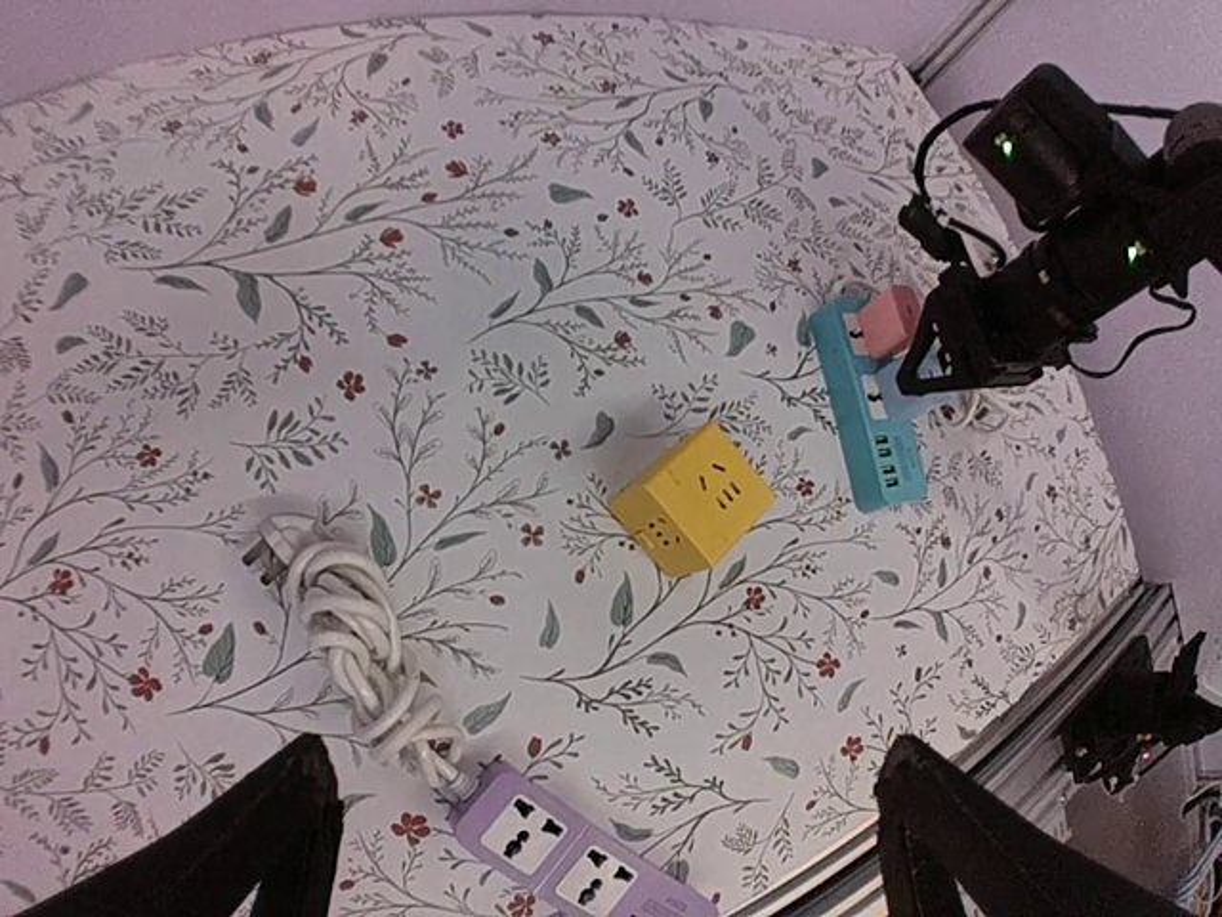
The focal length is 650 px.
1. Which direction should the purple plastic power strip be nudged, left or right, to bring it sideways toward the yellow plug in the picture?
right
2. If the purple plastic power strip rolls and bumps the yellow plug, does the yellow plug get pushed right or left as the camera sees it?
right
